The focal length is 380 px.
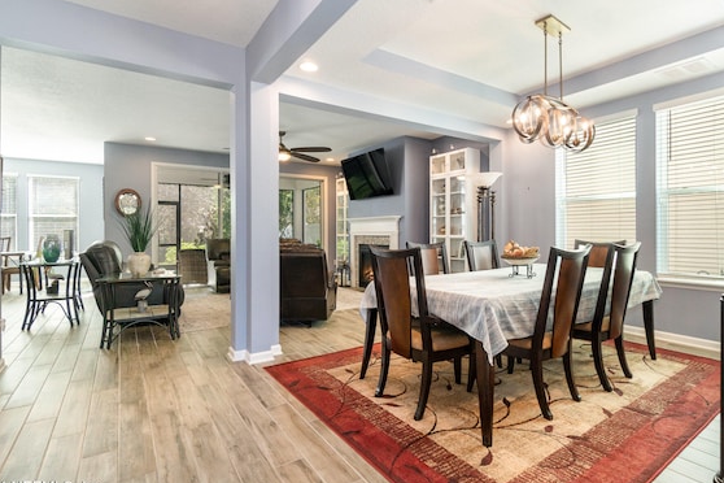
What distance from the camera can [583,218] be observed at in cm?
446

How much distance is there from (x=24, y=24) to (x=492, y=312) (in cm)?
351

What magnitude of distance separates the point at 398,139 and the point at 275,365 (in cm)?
462

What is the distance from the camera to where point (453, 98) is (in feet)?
13.4

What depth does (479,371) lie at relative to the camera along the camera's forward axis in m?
2.03

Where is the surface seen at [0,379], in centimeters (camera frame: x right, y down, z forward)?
(-266, 102, 291)

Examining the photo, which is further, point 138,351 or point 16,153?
point 16,153

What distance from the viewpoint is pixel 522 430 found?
2.11 meters

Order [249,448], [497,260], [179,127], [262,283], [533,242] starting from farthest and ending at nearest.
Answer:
[179,127]
[533,242]
[497,260]
[262,283]
[249,448]

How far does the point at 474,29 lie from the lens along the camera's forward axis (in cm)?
299

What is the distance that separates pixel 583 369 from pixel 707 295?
163 centimetres

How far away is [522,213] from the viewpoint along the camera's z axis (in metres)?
5.03

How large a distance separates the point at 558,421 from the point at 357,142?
5.62 meters

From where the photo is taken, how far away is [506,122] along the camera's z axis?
193 inches

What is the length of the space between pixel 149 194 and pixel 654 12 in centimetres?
775

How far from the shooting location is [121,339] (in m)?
4.05

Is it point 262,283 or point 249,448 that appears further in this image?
point 262,283

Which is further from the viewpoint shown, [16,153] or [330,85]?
[16,153]

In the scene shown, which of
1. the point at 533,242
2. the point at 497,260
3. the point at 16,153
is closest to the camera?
the point at 497,260

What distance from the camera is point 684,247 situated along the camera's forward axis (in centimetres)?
367

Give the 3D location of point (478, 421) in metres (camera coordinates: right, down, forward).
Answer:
(0.68, 1.04, 2.21)

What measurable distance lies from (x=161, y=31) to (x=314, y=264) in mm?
2604

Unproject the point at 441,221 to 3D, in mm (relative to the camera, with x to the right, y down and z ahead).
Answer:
(1339, -340, 6320)
